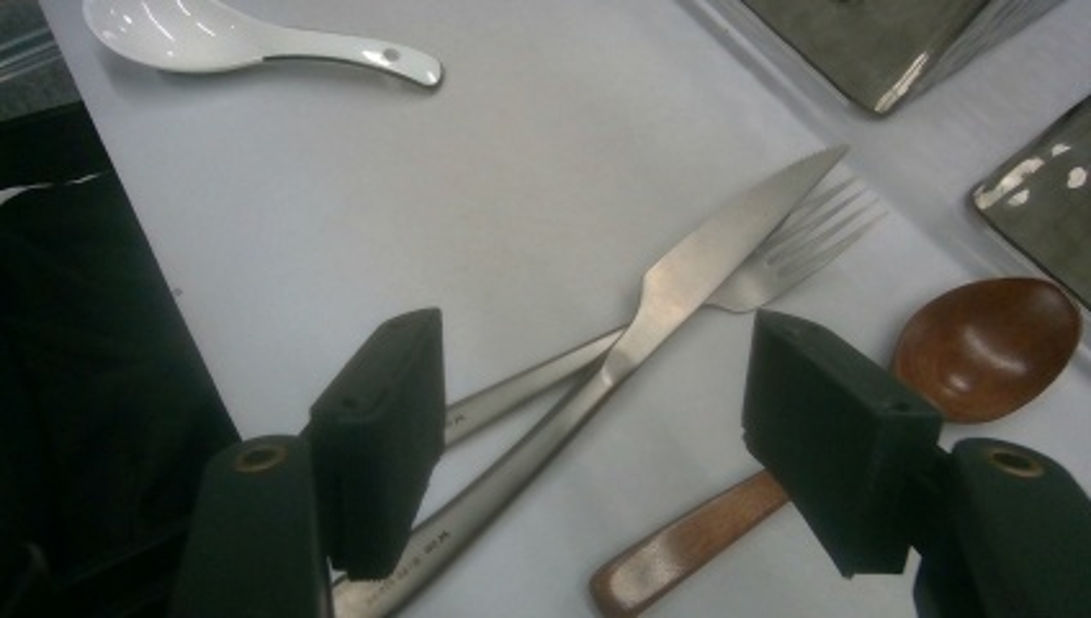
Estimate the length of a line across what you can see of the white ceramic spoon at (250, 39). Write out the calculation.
Physical size ≈ 12.4 cm
Endpoints: (92, 30), (416, 49)
Apparent size = √((416 - 92)² + (49 - 30)²) = 325 px
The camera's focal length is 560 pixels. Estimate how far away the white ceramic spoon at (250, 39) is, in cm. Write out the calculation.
Depth = focal length × physical size / apparent size = 560 × 12.4 / 325 = 21.4 cm
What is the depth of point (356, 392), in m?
0.073
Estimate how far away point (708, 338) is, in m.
0.193
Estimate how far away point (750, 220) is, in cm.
19.6
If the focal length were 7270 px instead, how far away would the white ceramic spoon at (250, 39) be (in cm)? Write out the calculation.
Depth = focal length × physical size / apparent size = 7270 × 12.4 / 325 = 277.4 cm
